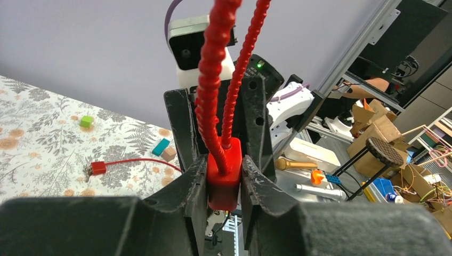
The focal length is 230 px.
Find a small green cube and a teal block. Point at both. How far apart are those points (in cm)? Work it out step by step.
Small green cube: pixel (87, 119), depth ≈ 69.6 cm
Teal block: pixel (157, 150), depth ≈ 73.1 cm
Difference across the image ≈ 22.8 cm
Depth difference = 73.1 - 69.6 = 3.5 cm
Total distance = sqrt(difference across the image^2 + depth difference^2) = sqrt(22.8^2 + 3.5^2) = 23.1 cm
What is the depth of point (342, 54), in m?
0.717
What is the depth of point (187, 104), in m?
0.203
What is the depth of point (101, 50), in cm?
70.5
